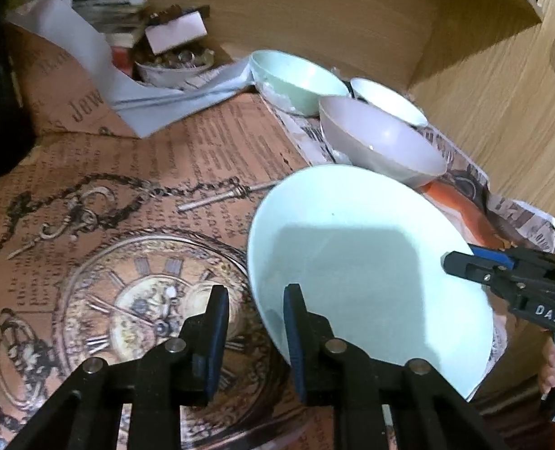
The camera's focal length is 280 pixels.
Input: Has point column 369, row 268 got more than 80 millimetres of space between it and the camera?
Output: Yes.
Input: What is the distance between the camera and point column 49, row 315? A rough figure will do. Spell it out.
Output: One hundred sixteen millimetres.
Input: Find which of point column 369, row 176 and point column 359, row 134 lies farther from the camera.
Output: Point column 359, row 134.
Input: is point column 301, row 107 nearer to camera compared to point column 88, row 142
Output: No.
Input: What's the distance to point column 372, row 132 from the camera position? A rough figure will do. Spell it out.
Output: Three hundred forty millimetres.
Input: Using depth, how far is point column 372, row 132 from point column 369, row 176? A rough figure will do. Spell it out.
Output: One hundred eighty-six millimetres.
